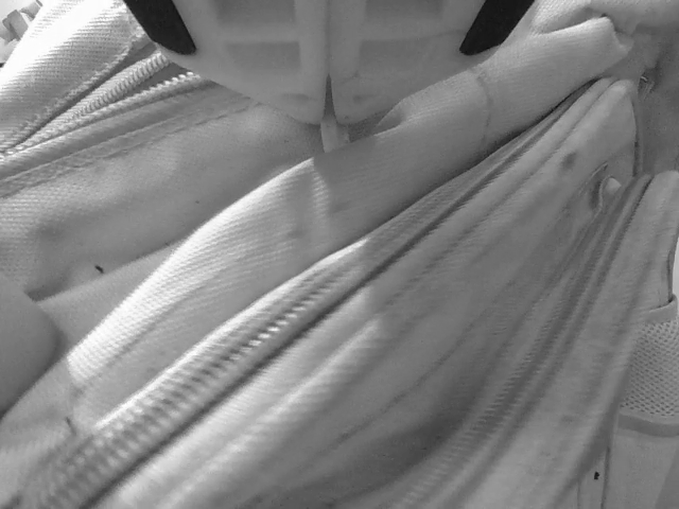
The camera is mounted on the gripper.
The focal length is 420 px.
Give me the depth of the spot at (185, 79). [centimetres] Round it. 9 centimetres
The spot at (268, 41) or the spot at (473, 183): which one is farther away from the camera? the spot at (473, 183)
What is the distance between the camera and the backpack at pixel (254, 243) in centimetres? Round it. 8 centimetres
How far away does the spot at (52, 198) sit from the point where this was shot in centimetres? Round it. 9 centimetres
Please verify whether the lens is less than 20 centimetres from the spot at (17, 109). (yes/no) yes
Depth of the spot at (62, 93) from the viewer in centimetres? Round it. 10 centimetres
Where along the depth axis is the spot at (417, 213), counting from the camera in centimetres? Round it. 9 centimetres
